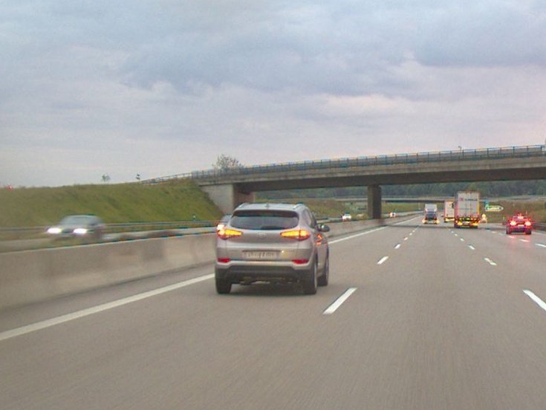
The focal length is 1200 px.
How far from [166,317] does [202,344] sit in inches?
153

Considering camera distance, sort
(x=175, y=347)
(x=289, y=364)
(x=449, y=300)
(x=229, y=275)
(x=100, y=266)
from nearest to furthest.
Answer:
(x=289, y=364) < (x=175, y=347) < (x=229, y=275) < (x=449, y=300) < (x=100, y=266)

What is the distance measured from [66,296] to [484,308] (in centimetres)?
725

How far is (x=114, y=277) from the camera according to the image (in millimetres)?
25002

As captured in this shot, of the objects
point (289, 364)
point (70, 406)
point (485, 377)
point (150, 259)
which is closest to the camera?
point (70, 406)

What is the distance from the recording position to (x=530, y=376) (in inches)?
457

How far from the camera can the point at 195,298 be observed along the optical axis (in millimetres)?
23350

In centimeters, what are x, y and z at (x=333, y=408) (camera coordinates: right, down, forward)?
(50, 160, 997)

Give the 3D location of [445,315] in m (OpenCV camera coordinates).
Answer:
(2.71, 1.67, 18.84)

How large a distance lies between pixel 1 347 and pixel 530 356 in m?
6.22

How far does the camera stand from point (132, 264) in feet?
88.0

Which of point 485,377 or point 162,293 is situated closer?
point 485,377

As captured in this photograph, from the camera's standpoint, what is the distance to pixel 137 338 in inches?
620

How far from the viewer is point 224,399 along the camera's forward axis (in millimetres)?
10476

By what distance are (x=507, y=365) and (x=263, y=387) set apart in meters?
2.82

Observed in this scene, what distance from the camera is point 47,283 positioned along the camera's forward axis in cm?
2112

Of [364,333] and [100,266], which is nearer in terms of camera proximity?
[364,333]

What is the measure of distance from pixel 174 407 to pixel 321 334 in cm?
612

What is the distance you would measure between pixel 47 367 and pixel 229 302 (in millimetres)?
9069

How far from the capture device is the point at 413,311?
19.8m

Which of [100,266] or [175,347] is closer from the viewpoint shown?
[175,347]

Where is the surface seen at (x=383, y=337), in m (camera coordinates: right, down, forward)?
(1.42, 1.63, 15.49)

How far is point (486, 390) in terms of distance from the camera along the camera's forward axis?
10884mm
